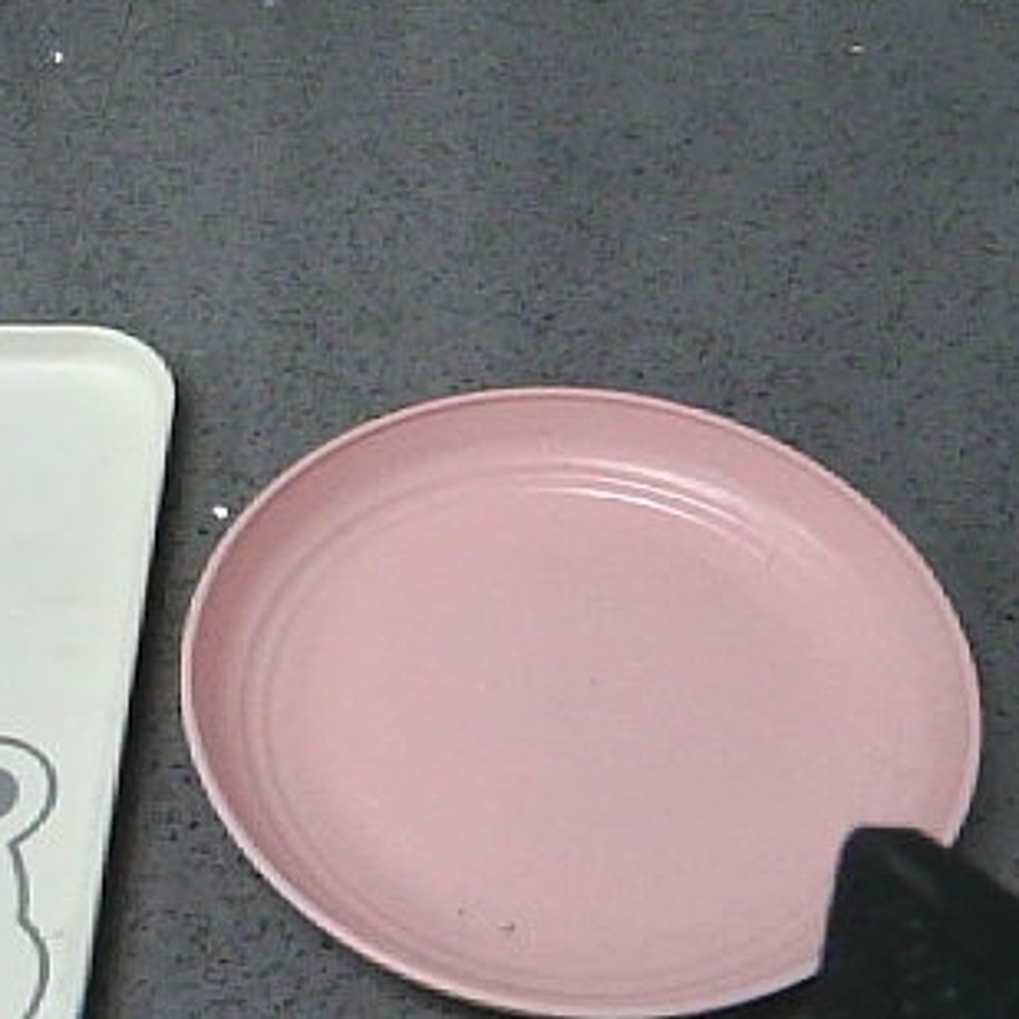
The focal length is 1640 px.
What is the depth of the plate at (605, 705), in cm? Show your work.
Real size ≈ 19.4 cm
Edge pixels: (186, 705), (977, 705)
Size in the image = 977 - 186 = 791 px
Distance from the camera = focal length * real size / size in the image = 1640 * 19.4 / 791 = 40.2 cm
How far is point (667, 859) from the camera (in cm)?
40.1
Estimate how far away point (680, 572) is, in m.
0.461
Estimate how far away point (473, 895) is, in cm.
39.8
